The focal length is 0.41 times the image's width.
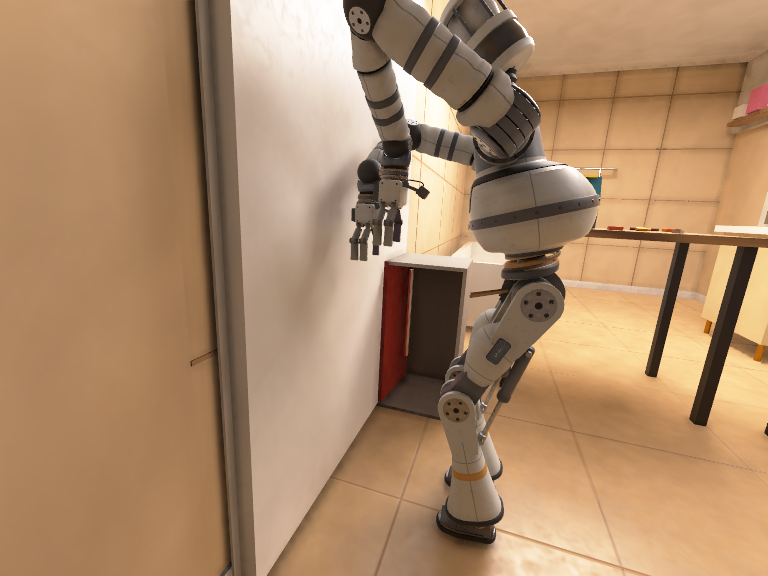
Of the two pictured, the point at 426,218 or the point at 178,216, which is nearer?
the point at 178,216

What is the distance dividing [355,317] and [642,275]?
4766 millimetres

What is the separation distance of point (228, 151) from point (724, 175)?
5.557 m

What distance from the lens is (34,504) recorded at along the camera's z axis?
0.396 m

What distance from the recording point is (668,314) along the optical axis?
1.898 m

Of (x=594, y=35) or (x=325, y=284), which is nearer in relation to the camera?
(x=325, y=284)

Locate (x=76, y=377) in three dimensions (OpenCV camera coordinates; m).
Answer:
(-0.390, 0.114, 0.422)

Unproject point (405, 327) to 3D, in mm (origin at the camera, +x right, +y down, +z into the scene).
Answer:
(110, 202, 1702)

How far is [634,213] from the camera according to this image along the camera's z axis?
427.4 centimetres

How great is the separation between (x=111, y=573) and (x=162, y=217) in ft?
1.758

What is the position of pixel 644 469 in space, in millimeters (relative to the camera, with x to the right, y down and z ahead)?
(961, 670, 1228)

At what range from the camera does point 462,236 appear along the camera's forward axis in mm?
4996

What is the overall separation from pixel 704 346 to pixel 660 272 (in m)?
2.193

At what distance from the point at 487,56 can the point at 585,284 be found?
4.640m

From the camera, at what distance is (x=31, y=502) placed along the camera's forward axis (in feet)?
1.288

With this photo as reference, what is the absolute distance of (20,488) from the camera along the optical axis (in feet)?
1.251

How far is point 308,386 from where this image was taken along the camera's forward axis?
0.885 meters

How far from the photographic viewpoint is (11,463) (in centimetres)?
37.1

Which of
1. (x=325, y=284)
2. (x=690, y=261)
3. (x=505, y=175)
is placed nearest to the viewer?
(x=505, y=175)

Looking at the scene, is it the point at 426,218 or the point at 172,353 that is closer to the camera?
the point at 172,353

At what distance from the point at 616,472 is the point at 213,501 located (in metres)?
1.323

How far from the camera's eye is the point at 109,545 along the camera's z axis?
1.597ft

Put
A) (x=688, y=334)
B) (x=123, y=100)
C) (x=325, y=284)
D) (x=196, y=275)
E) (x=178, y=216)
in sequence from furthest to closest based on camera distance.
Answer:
1. (x=688, y=334)
2. (x=325, y=284)
3. (x=196, y=275)
4. (x=178, y=216)
5. (x=123, y=100)
